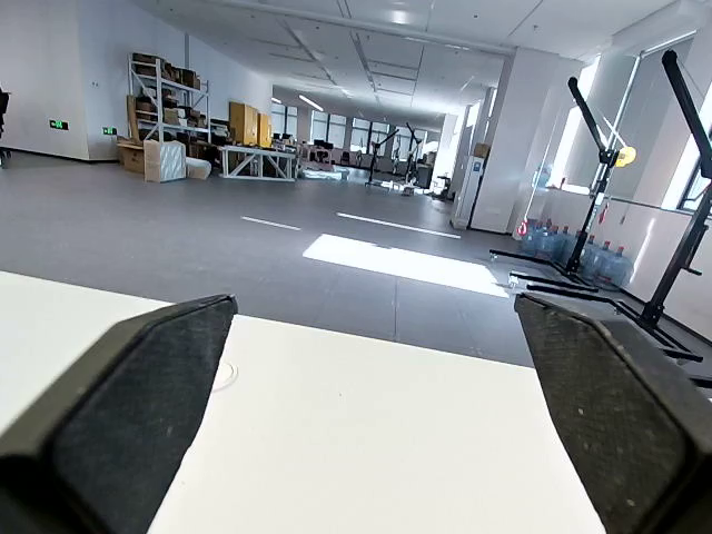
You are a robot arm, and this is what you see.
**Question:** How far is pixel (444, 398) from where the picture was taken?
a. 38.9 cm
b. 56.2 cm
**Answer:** a

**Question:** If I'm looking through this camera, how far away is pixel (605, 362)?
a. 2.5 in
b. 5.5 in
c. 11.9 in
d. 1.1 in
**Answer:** a

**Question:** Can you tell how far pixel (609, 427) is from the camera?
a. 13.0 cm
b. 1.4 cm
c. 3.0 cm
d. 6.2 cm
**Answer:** d

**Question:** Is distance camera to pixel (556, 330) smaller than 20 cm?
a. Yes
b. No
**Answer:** a

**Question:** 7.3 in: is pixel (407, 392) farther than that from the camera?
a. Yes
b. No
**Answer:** a

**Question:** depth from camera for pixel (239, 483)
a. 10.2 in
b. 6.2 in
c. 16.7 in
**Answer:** a

